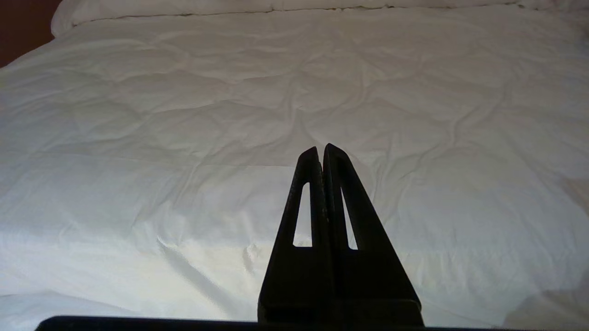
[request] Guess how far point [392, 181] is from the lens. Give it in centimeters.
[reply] 45.9 cm
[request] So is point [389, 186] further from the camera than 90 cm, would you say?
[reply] no
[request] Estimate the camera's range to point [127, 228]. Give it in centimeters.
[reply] 43.1 cm
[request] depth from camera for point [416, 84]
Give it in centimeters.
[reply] 66.5 cm
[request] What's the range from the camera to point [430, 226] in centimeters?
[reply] 41.4 cm
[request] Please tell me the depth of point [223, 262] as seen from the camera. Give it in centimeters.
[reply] 41.2 cm
